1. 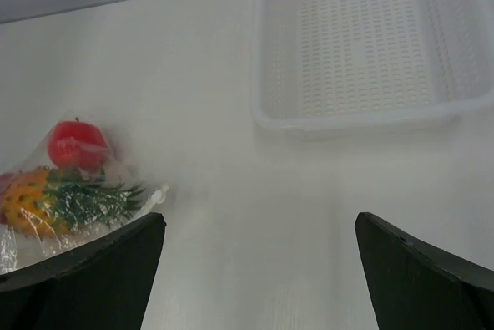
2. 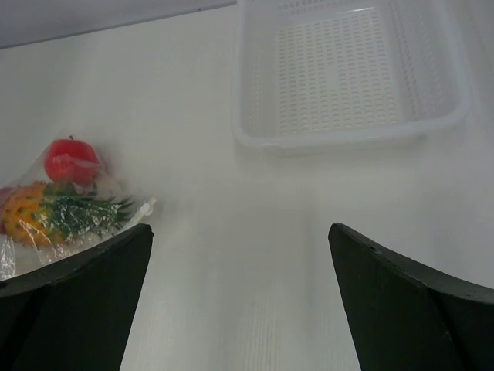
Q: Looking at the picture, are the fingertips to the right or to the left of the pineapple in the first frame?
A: Right
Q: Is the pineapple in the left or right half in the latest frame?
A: Left
